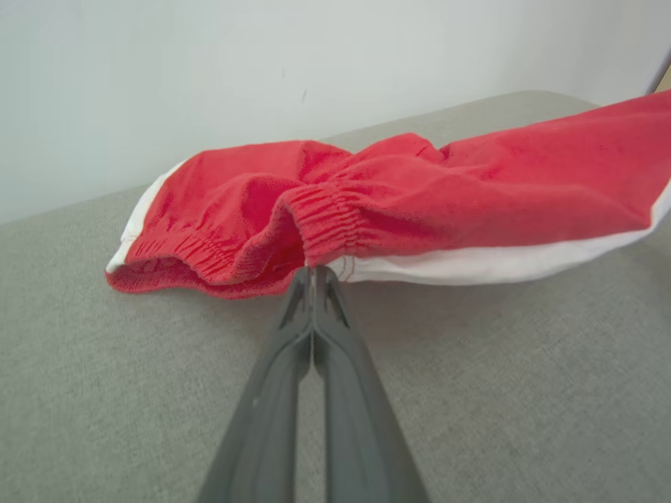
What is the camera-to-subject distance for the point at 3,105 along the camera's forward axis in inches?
12.54

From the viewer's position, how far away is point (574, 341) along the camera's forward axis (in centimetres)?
20.4

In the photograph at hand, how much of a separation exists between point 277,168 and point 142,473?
0.616ft

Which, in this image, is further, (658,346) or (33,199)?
(33,199)

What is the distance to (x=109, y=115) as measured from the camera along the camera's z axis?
0.38 metres

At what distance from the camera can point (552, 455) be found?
16.4cm

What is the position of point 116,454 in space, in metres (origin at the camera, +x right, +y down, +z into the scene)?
(-0.096, 0.090, 0.141)

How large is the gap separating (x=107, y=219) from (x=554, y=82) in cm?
98.3

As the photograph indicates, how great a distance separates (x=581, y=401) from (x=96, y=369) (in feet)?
0.82

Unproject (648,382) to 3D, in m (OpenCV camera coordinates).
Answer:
(0.171, 0.072, 0.194)

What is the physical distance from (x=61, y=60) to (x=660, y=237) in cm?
58.5

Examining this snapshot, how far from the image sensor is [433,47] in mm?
582

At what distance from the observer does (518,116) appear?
457 mm

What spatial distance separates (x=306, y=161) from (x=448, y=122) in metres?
0.26

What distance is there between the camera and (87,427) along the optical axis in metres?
0.15

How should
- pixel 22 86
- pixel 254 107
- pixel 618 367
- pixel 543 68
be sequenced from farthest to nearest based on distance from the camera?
1. pixel 543 68
2. pixel 254 107
3. pixel 22 86
4. pixel 618 367

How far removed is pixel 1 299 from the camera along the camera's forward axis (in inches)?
7.71

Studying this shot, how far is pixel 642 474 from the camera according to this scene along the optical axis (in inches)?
6.47

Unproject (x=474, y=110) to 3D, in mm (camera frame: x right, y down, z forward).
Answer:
(189, -193, 473)

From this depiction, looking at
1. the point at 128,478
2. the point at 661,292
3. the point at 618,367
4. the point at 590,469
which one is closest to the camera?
the point at 128,478

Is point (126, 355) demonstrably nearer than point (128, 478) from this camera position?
No

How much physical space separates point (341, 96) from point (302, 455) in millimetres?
520
